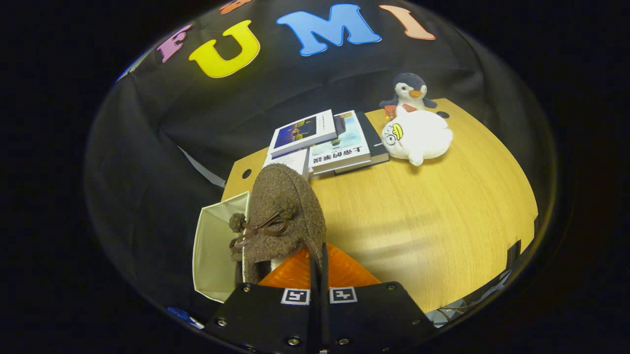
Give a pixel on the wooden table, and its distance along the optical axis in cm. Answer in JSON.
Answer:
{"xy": [433, 221], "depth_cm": 27.5}

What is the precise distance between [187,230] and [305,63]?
1.078 meters

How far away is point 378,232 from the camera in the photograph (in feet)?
1.040

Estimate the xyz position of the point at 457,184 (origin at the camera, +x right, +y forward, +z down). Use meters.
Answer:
(0.340, 0.289, 0.002)

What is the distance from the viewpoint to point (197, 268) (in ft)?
0.808

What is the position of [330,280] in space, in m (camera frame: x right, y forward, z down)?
(0.007, 0.085, 0.071)

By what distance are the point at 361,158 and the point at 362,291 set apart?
1.185 ft

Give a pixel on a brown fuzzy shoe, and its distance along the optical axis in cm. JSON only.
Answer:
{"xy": [285, 206], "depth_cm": 14.3}

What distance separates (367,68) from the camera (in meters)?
0.469

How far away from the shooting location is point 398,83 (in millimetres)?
326

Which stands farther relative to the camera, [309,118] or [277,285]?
[309,118]

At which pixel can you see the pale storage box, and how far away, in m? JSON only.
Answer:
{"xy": [214, 246], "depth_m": 0.332}

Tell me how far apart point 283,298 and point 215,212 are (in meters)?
0.401

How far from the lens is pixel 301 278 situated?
0.088m

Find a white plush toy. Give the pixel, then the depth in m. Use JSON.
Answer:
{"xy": [418, 135], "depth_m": 0.317}

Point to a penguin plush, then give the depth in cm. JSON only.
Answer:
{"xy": [409, 91], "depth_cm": 32.0}

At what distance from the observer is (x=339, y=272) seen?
94mm

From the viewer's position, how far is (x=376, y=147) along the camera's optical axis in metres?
0.414

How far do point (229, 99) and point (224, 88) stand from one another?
0.069 m

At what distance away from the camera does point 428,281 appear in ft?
0.666

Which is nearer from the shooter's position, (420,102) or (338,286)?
(338,286)
